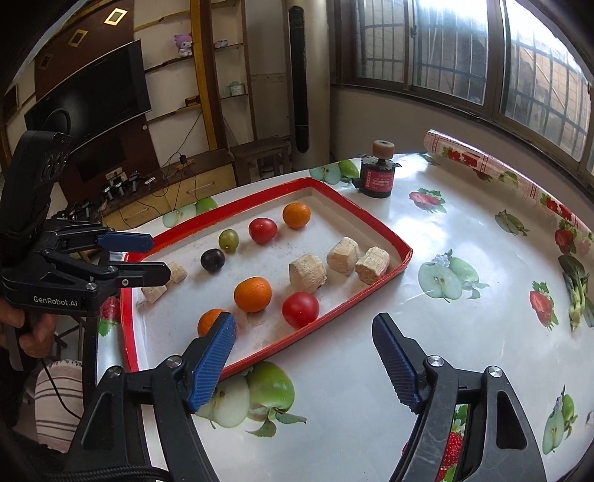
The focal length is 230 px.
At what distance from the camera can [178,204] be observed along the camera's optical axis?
155.9 cm

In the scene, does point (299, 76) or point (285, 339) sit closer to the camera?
point (285, 339)

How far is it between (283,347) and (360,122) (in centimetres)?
191.0

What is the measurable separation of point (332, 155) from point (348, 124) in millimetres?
445

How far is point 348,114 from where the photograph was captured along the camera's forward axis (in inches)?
65.75

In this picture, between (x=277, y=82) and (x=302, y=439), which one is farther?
(x=277, y=82)

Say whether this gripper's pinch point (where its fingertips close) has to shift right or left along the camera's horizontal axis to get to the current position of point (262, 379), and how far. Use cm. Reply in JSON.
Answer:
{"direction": "left", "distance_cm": 3.5}

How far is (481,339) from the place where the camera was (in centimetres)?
16.9

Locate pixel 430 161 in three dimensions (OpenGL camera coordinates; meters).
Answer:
(0.312, 0.231, -0.463)

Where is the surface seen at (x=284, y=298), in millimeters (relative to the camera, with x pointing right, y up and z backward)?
(-18, -43, -222)

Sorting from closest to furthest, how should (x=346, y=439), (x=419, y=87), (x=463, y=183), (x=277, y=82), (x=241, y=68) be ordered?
(x=346, y=439) → (x=463, y=183) → (x=419, y=87) → (x=241, y=68) → (x=277, y=82)

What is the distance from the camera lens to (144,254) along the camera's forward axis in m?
0.254

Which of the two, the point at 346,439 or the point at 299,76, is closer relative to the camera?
the point at 346,439

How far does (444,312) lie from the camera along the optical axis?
19.9 centimetres

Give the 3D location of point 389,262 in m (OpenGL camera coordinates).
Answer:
(0.099, -0.008, -0.247)

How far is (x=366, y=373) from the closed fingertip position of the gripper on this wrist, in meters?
0.088

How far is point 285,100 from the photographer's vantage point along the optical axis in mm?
1719

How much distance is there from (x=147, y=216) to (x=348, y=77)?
81.13 inches

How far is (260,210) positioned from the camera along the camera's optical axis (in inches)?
12.78

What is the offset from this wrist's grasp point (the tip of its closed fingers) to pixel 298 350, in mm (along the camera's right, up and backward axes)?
(-5, -45, -56)

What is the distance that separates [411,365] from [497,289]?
0.809ft

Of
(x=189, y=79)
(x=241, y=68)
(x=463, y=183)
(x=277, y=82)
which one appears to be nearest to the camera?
(x=463, y=183)

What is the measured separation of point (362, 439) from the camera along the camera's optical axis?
12.6cm

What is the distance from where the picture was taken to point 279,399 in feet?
0.506

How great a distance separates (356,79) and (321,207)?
1.966 meters

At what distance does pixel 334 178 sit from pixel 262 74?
1.877 metres

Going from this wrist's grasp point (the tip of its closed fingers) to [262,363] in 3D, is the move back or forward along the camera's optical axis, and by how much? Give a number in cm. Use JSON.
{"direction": "forward", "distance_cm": 4.8}
